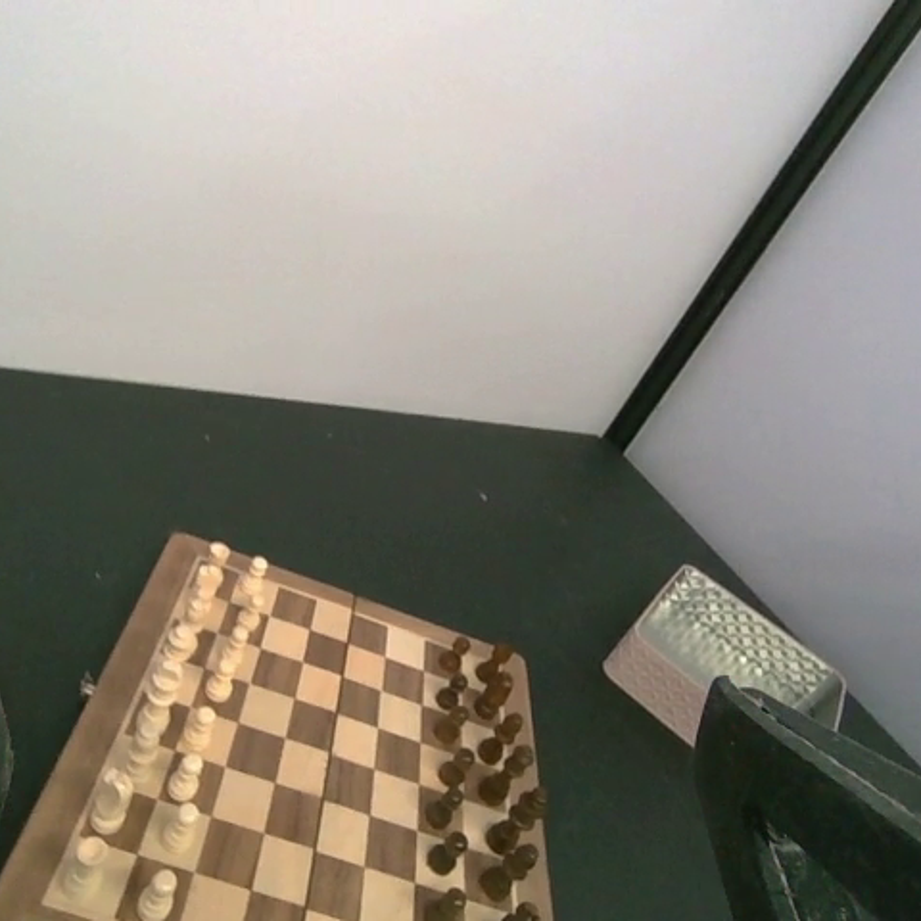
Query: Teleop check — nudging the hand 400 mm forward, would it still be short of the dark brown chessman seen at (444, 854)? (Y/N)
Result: N
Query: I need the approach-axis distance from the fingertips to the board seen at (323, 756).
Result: Roughly 25.7 cm
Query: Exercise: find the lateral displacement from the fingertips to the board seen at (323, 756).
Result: Left 2.1 cm
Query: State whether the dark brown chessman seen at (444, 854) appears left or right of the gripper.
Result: Right
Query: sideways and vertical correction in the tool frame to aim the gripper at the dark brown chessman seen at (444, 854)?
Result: Right 4.9 cm, down 30.6 cm
